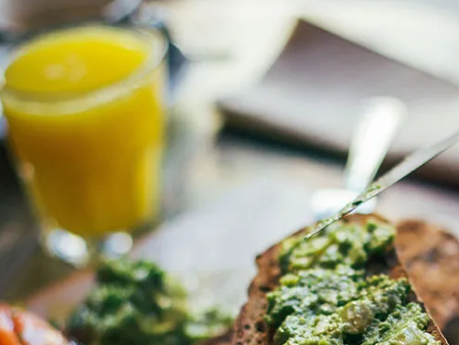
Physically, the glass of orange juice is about 0.11 metres in length.
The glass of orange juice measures 0.08 metres across.
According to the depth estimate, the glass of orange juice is 0.76 metres from the camera.
